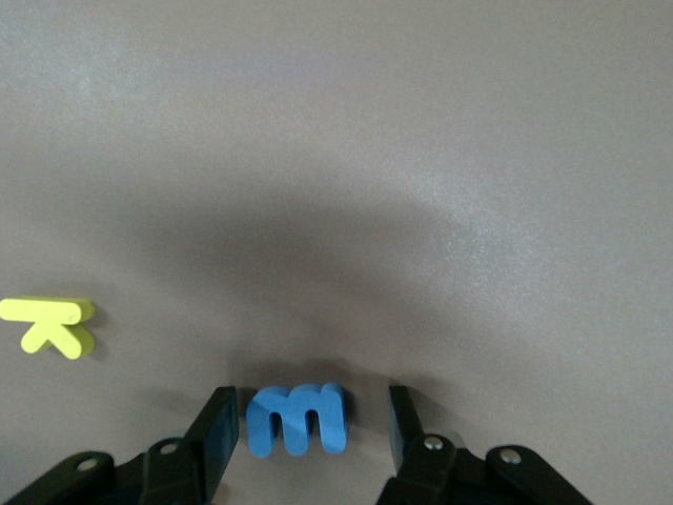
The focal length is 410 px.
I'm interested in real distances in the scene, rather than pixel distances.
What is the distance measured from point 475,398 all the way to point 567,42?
130 millimetres

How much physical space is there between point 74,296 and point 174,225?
0.161 feet

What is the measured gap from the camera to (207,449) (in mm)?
120

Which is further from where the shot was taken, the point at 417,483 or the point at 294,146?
the point at 294,146

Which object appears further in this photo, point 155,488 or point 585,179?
point 585,179

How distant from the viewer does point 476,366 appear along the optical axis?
0.148m

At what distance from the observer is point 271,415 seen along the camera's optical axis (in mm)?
149

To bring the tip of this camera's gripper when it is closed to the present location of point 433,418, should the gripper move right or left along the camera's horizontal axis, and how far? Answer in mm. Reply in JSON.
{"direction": "right", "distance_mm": 46}

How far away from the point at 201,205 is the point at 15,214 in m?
0.075

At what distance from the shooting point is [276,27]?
0.479 ft

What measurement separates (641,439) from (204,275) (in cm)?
17.0

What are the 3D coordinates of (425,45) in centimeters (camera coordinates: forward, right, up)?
(14.3, 3.1, 7.4)

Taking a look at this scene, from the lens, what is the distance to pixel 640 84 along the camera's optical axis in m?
0.139

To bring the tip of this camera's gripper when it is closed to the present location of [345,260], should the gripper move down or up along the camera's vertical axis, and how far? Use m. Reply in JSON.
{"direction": "up", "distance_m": 0.057}

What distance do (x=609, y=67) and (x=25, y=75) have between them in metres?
0.213

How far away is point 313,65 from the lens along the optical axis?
0.146 metres

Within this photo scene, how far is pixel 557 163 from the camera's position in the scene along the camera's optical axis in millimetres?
142

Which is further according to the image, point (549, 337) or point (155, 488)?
point (549, 337)

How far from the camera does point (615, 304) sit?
143 mm

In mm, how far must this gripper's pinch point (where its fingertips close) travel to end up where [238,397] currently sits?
29

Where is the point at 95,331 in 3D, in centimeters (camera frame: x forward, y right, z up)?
(15.7, -9.5, -3.0)

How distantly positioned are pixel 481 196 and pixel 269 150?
7.8 centimetres

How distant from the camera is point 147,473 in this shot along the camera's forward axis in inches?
3.99

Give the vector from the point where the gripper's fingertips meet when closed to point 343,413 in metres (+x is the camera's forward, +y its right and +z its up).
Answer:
(-0.019, 0.012, 0.003)

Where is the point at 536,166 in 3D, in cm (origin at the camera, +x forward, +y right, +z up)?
(14.3, 7.0, 3.1)
